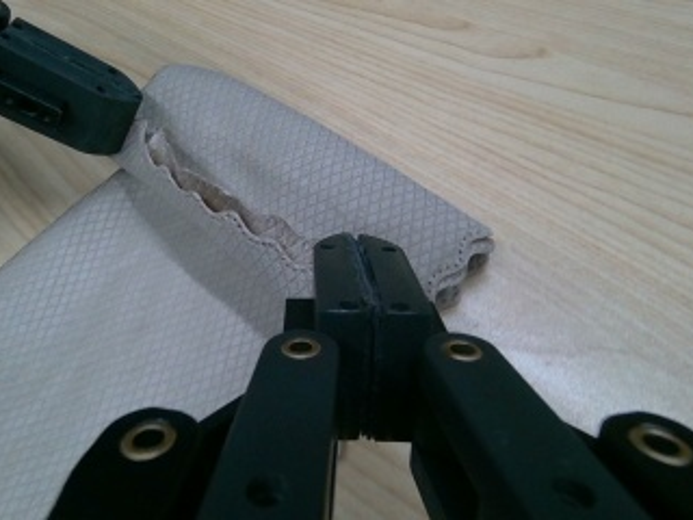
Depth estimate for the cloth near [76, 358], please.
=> 13.7 cm
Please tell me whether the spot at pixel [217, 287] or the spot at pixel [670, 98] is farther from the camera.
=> The spot at pixel [670, 98]
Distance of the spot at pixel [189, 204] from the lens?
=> 13.3 cm
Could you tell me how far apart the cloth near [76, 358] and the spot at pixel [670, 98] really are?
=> 21.3 cm
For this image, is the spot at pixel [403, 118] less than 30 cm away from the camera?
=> Yes
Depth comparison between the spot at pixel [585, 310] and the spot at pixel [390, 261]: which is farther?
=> The spot at pixel [585, 310]
